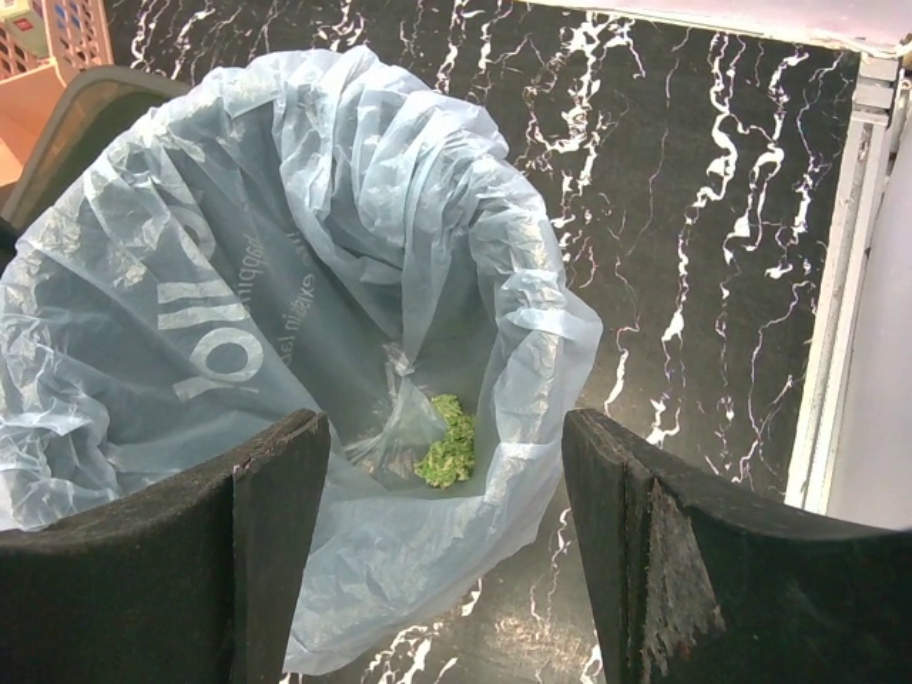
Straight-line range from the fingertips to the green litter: 12.4 in.
